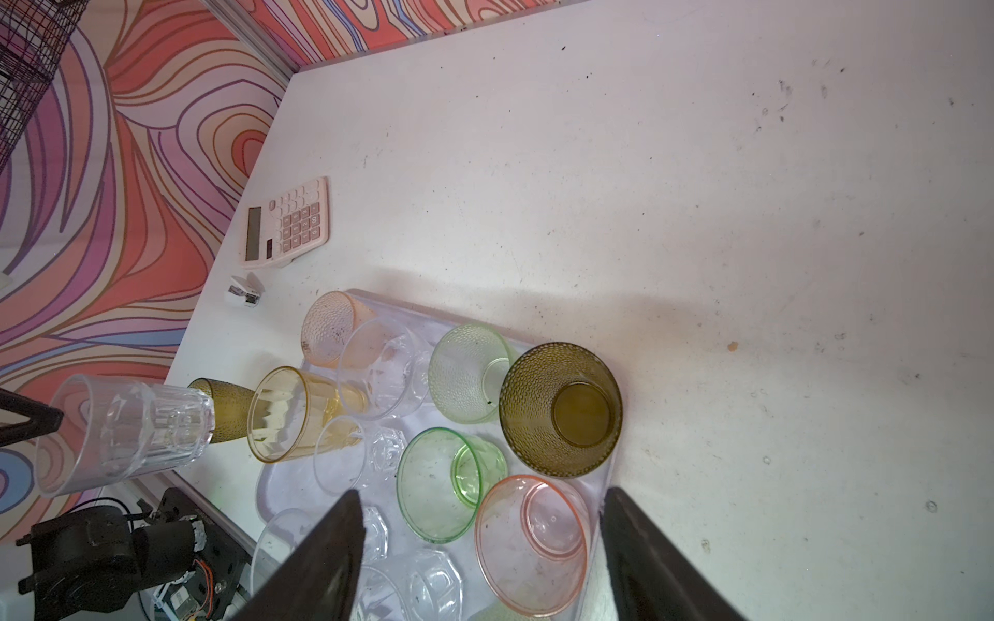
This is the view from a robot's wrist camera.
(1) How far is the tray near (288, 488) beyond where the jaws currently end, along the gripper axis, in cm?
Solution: Around 22.2 centimetres forward.
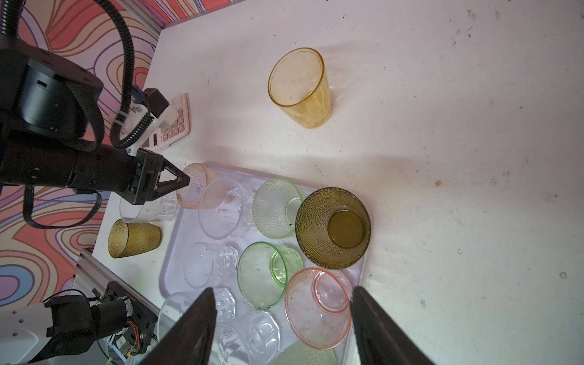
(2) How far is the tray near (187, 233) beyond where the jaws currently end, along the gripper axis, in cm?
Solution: Around 28.1 centimetres forward.
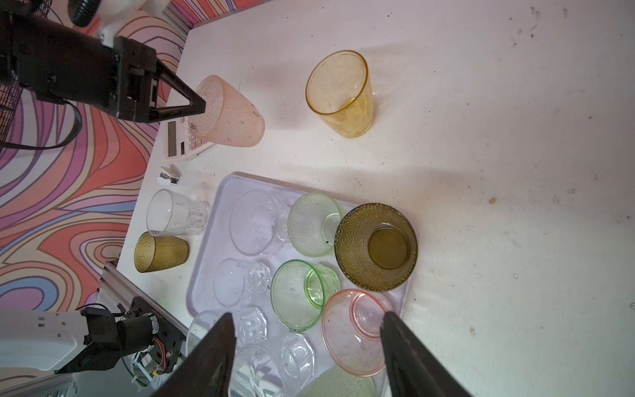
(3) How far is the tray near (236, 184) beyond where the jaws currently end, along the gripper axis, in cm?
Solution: Around 35.4 centimetres forward.
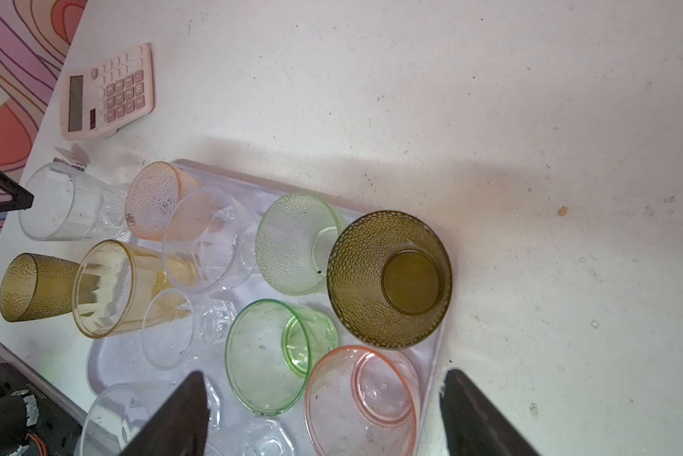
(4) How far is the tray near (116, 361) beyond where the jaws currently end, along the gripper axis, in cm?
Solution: Around 22.2 centimetres forward.
